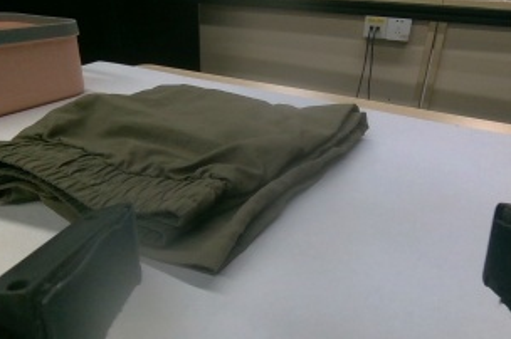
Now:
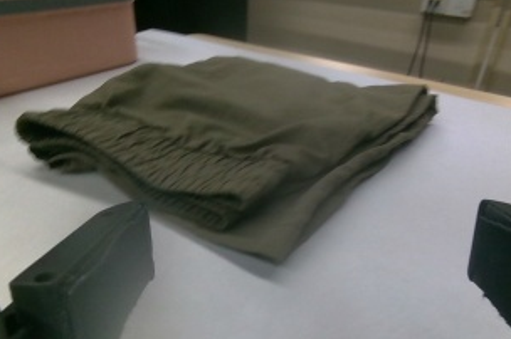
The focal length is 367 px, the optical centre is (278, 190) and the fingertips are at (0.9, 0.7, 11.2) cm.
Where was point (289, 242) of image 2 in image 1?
[225, 253]
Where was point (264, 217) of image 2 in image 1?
[203, 231]
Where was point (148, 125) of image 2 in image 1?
[91, 152]
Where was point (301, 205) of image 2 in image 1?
[236, 218]
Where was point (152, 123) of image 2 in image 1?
[94, 150]
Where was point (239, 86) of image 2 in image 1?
[182, 112]
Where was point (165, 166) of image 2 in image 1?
[107, 190]
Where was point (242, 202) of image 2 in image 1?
[179, 218]
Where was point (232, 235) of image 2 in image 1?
[172, 251]
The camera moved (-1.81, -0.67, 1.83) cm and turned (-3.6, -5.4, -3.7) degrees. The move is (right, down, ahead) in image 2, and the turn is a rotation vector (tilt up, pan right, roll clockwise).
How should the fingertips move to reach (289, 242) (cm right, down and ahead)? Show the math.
In image 1: (225, 253)
Lens distortion: small
Corrected for the turn = (225, 253) rotated by (3.6, 5.4, 3.7) degrees = (257, 227)
Parallax in x = 257 − 289 = -32 px
Pixels from centre = 257 − 278 = -21 px
Depth = (focal length × move right − pixels from centre × move ahead) / parallax = (367 × (-1.81) − (-21) × 1.83) / (-32) = (-664.27 − (-38.43)) / (-32) = -625.84 / (-32) = 19.6 cm
Right of the camera = (x − centre x) × depth / focal length = (289 − 278) × 19.6 / 367 = 0.6 cm
Down from the camera = (y − centre y) × depth / focal length = (242 − 190) × 19.6 / 367 = 2.8 cm
From the fingertips = (right, down, depth) − fingertips = (0.6, 2.8, 19.6) − (0.9, 0.7, 11.2) = (-0.3, 2.1, 8.4) cm
Between the fingers? no
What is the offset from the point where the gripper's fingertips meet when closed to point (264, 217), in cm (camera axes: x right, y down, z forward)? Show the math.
In image 1: (203, 231)
Lens distortion: small
Corrected for the turn = (203, 231) rotated by (3.6, 5.4, 3.7) degrees = (237, 204)
Parallax in x = 237 − 264 = -27 px
Pixels from centre = 237 − 278 = -41 px
Depth = (focal length × move right − pixels from centre × move ahead) / parallax = (367 × (-1.81) − (-41) × 1.83) / (-27) = (-664.27 − (-75.03)) / (-27) = -589.24 / (-27) = 21.8 cm
Right of the camera = (x − centre x) × depth / focal length = (264 − 278) × 21.8 / 367 = -0.8 cm
Down from the camera = (y − centre y) × depth / focal length = (217 − 190) × 21.8 / 367 = 1.6 cm
From the fingertips = (right, down, depth) − fingertips = (-0.8, 1.6, 21.8) − (0.9, 0.7, 11.2) = (-1.7, 0.9, 10.6) cm
Between the fingers? no
